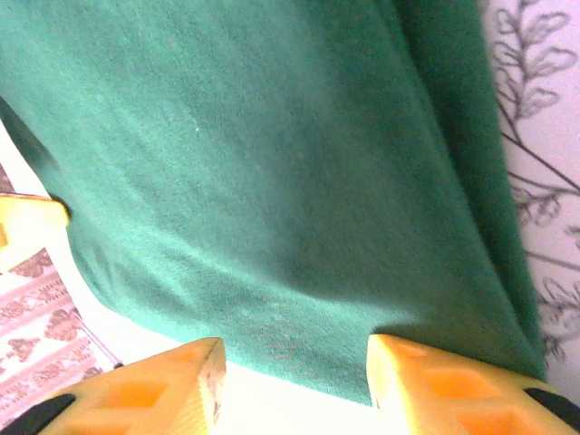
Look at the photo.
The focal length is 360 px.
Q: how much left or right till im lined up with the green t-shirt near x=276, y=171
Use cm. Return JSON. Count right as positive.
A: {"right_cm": -0.5}
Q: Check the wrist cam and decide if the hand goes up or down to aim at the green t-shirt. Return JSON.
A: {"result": "up"}
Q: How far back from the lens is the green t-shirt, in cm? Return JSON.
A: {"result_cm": 8.8}
